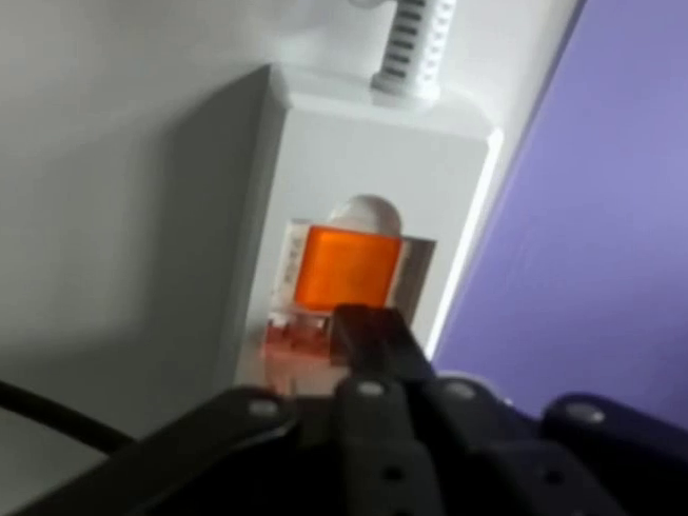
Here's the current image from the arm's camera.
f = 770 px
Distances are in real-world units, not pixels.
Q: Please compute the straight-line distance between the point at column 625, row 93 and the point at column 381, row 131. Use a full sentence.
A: In the real scene, the point at column 625, row 93 and the point at column 381, row 131 are separated by 7.6 centimeters, point to point.
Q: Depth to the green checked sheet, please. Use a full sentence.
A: I'd need a view that shows the green checked sheet, and this one doesn't.
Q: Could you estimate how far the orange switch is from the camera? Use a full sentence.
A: Judging by eye, the orange switch is 17.8 centimeters from the camera.
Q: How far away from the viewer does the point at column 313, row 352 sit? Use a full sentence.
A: In this image, the depth of the point at column 313, row 352 is roughly 18.2 centimeters.
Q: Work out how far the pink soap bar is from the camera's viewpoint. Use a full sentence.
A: I can't find the pink soap bar in this picture.
